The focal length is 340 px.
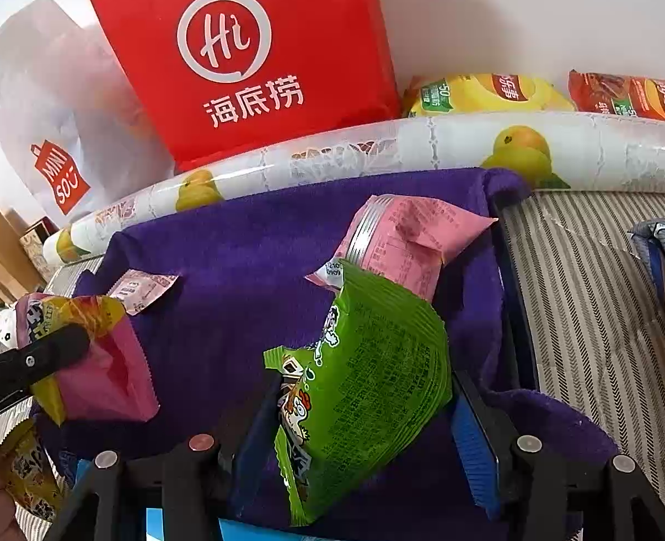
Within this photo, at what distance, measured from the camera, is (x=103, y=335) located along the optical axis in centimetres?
15.9

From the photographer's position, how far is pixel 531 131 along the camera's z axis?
7.20 inches

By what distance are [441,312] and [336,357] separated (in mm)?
108

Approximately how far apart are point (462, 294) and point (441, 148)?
3.89 inches

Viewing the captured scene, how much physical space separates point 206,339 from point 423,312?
16.5cm

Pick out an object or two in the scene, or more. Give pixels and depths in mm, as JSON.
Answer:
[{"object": "red paper bag", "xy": [249, 36], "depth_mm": 207}, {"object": "fruit-print roll", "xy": [414, 152], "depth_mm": 209}, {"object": "small pink sachet", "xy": [141, 290], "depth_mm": 244}, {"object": "green snack packet", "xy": [376, 383], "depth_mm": 80}, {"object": "larger pink packet", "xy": [409, 245], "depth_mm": 154}]

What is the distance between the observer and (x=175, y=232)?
27.4cm

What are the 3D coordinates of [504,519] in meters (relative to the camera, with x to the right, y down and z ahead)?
(0.036, 0.054, 0.052)

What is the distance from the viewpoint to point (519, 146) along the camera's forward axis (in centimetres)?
18.6

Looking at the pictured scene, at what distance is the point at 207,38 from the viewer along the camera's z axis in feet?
0.689

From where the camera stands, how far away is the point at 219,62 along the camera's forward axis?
0.745 feet

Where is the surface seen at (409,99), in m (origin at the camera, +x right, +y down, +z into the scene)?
(0.064, -0.151, 0.266)

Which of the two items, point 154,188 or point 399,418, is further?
point 154,188

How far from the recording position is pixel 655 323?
128mm

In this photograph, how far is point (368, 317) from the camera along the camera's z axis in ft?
0.253

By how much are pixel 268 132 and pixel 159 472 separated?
269 mm

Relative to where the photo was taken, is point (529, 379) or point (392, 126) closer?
point (529, 379)

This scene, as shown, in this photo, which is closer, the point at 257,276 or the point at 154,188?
the point at 257,276
